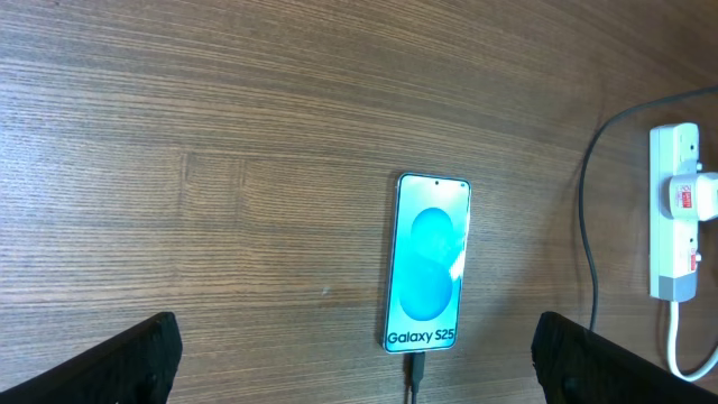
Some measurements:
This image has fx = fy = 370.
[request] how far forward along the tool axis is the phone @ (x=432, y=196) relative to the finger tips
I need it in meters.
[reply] 0.201
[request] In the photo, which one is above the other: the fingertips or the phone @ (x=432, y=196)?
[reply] the phone @ (x=432, y=196)
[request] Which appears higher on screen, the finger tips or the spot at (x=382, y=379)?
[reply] the finger tips
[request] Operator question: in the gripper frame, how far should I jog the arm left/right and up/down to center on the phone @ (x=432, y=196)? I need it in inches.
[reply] right: 2.4, then down: 2.2
